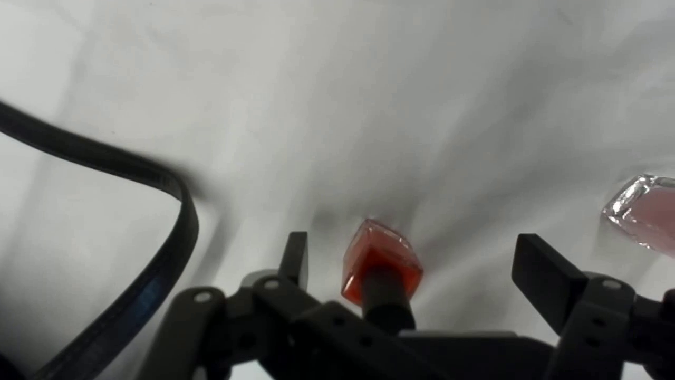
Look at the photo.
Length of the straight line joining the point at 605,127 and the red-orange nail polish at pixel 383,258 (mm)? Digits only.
126
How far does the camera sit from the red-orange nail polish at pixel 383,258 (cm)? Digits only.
15.8
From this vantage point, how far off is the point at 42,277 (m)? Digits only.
0.212
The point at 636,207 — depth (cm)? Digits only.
18.1
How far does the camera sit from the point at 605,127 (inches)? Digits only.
7.3
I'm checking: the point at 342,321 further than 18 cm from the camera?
no
